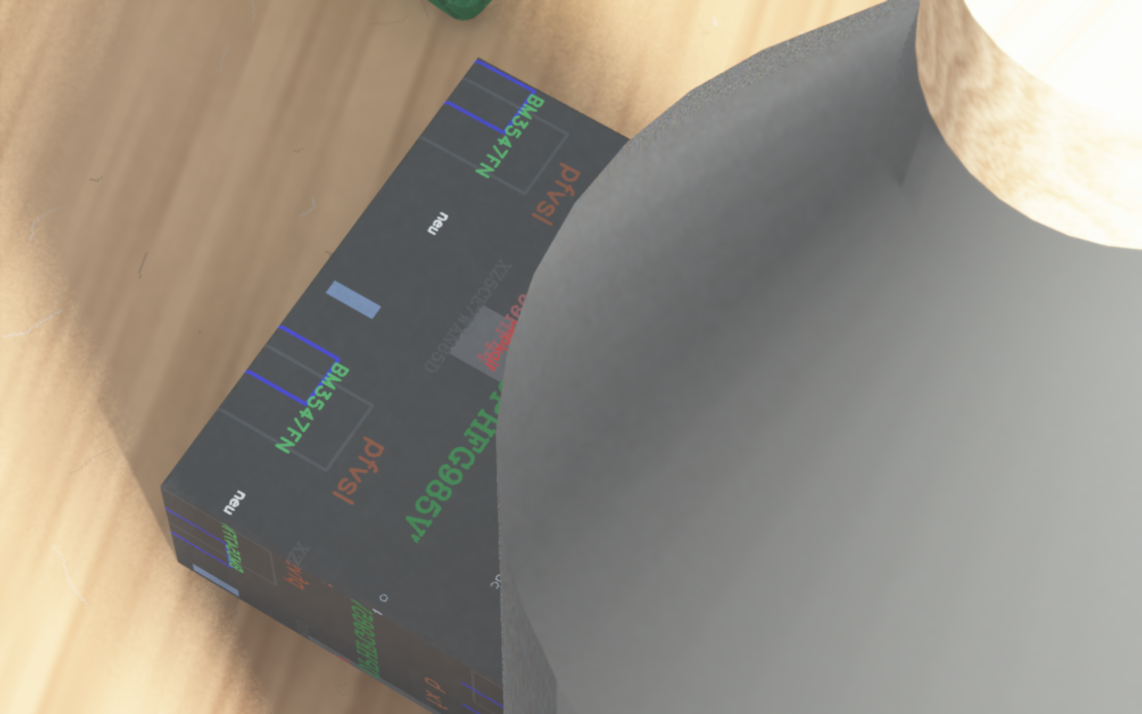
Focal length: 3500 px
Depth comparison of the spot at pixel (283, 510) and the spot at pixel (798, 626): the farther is the spot at pixel (283, 510).
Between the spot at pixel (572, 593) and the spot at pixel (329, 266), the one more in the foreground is the spot at pixel (572, 593).
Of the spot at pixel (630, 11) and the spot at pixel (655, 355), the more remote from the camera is the spot at pixel (630, 11).
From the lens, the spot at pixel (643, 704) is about 27 centimetres away.
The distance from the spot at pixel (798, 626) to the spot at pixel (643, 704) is 2 centimetres.
